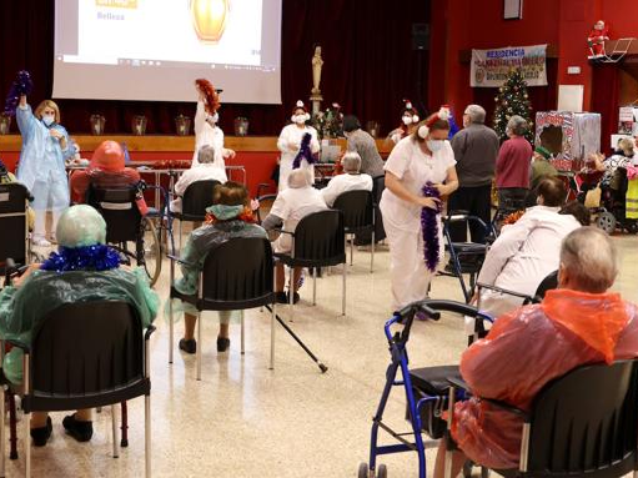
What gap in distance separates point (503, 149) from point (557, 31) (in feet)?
17.6

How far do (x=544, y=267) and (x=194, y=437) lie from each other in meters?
1.78

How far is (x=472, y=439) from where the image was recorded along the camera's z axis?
2946 millimetres

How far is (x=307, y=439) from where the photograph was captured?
4275 millimetres

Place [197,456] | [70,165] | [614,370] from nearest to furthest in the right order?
1. [614,370]
2. [197,456]
3. [70,165]

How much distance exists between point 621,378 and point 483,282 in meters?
1.83

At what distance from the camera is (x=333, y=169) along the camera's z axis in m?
11.6

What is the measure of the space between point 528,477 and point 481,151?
5629 mm

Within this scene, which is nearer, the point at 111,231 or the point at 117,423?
the point at 117,423

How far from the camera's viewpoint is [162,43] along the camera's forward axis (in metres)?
12.9

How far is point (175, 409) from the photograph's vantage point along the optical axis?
182 inches

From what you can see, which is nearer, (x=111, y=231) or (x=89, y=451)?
(x=89, y=451)

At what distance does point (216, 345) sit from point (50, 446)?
5.71 feet

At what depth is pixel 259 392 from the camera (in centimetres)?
495

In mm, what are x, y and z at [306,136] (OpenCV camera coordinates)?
(-134, -1100, 10261)

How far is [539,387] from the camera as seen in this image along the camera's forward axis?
275 cm

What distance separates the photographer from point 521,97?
537 inches

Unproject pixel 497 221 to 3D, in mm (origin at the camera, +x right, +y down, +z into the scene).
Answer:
(1684, -165, 8981)

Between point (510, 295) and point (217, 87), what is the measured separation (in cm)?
966

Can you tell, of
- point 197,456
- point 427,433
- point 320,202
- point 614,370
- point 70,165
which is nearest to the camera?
point 614,370

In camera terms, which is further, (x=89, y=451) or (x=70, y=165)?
(x=70, y=165)

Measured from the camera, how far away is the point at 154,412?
15.0 feet

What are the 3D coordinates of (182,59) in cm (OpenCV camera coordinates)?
(-186, -245, 1306)
